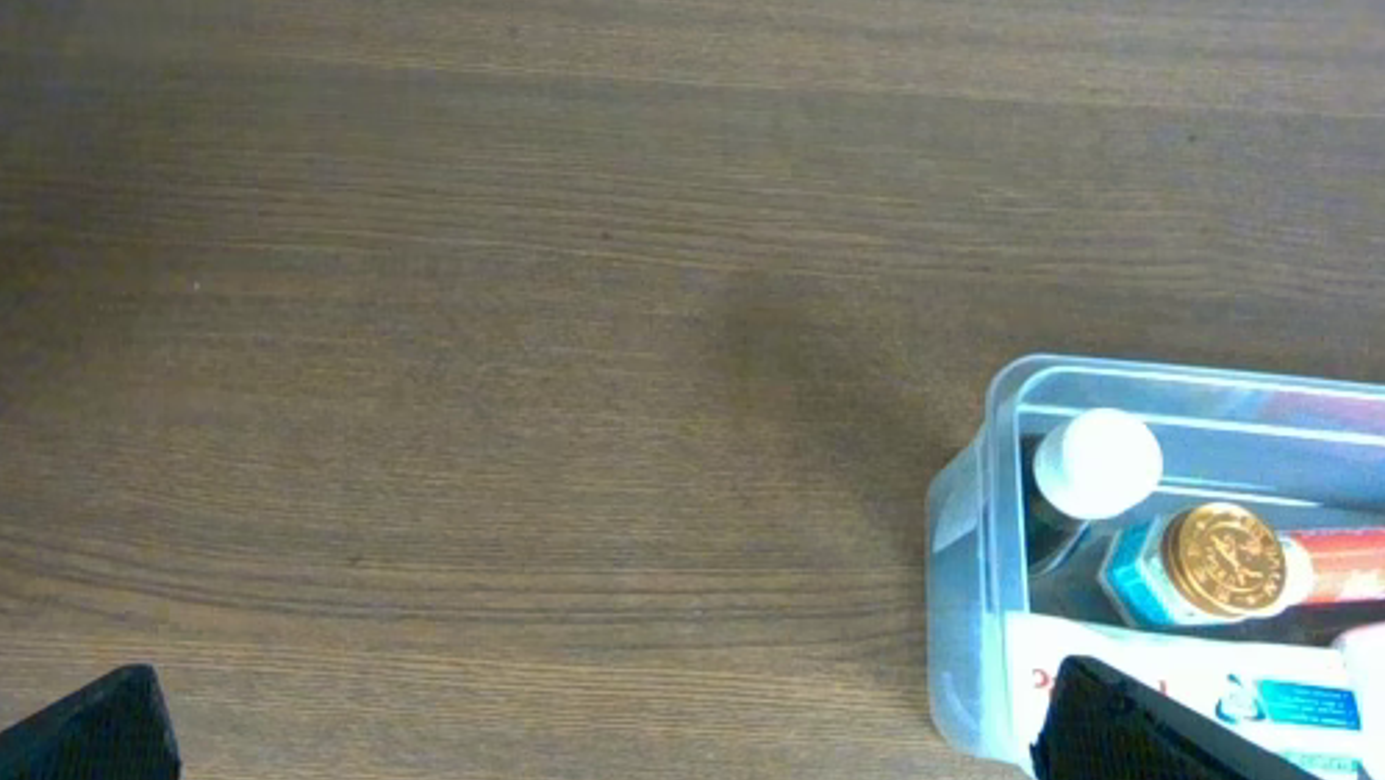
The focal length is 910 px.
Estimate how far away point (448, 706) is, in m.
0.34
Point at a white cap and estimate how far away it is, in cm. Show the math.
Location: (1097, 462)
Edges: (1043, 498), (1151, 434)
Apparent span = sqrt((1151 - 1043)^2 + (498 - 434)^2) = 126 px
Physical span ≈ 3.5 cm
Depth = focal length * physical span / apparent span = 910 * 3.5 / 126 = 25.3 cm
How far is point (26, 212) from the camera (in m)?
0.42
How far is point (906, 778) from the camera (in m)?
0.34
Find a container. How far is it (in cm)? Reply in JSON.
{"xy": [1319, 451], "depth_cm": 32.7}
